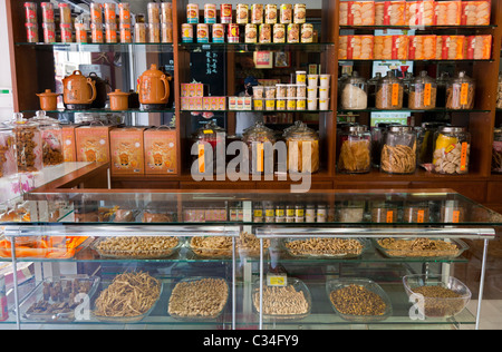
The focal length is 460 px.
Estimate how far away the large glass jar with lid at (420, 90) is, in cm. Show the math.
Edge pixels: (422, 70), (422, 109)
True span ≈ 27.8 cm
Span in pixels = 109 − 70 = 39 px
Distance = focal length × true span / span in pixels = 460 × 27.8 / 39 = 327.9 cm
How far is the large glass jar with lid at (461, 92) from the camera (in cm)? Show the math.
Edge pixels: (460, 71), (460, 109)
True span ≈ 27.2 cm
Span in pixels = 109 − 71 = 38 px
Distance = focal length × true span / span in pixels = 460 × 27.2 / 38 = 329.3 cm
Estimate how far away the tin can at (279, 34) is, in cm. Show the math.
Edge pixels: (279, 23), (279, 43)
True span ≈ 13.7 cm
Span in pixels = 43 − 23 = 20 px
Distance = focal length × true span / span in pixels = 460 × 13.7 / 20 = 315.1 cm
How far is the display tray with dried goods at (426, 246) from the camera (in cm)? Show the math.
Edge pixels: (377, 248), (466, 248)
True span ≈ 35.5 cm
Span in pixels = 466 − 377 = 89 px
Distance = focal length × true span / span in pixels = 460 × 35.5 / 89 = 183.5 cm
